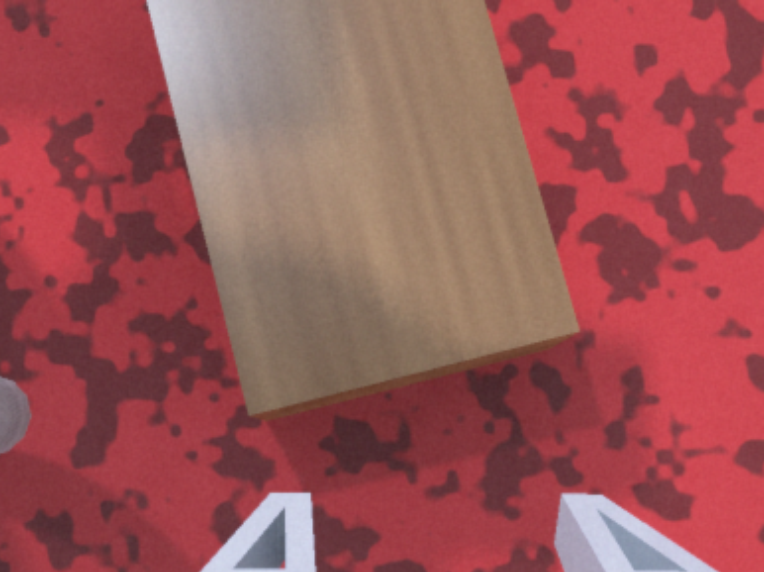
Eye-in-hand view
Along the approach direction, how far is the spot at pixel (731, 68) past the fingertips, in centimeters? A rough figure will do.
9 centimeters.
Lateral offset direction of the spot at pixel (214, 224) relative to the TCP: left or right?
Left.
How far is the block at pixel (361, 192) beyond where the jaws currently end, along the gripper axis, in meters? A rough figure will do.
0.06 meters.
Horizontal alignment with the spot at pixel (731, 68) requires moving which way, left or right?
Right.
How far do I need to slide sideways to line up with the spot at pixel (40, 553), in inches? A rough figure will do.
Left 2 inches.
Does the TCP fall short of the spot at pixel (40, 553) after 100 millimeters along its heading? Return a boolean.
False
